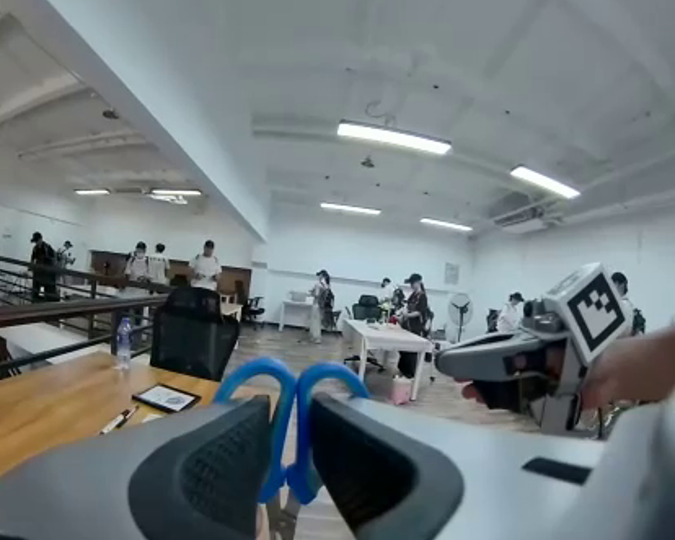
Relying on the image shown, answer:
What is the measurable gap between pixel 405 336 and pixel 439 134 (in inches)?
116.51

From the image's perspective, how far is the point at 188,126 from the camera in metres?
1.57

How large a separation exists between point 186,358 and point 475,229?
7.00 metres

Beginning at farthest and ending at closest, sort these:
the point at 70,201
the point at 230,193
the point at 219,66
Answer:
1. the point at 70,201
2. the point at 230,193
3. the point at 219,66

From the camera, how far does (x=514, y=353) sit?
0.692 feet

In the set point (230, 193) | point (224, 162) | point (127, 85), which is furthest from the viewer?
point (230, 193)

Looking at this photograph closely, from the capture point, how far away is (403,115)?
122.05 inches

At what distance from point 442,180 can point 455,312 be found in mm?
3340

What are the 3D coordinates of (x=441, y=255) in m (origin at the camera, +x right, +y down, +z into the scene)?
(2.744, -0.394, 6.443)

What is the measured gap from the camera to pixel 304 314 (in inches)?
229.90

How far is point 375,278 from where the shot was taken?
6.10 meters

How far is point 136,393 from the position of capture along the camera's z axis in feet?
2.02

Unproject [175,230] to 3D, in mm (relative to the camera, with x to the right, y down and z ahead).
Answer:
(-3780, -971, 4956)

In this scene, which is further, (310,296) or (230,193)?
(310,296)

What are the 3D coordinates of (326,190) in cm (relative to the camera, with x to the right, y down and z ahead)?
(-21.7, -187.3, 562.7)

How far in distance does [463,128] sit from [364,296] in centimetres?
313.6

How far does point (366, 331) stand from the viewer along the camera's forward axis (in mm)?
2988

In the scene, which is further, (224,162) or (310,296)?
(310,296)

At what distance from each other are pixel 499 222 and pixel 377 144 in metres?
3.76

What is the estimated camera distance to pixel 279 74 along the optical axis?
94.35 inches

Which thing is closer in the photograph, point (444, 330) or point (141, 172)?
point (141, 172)

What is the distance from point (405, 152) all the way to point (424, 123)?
72.3 cm

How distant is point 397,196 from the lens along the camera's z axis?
5.80 metres
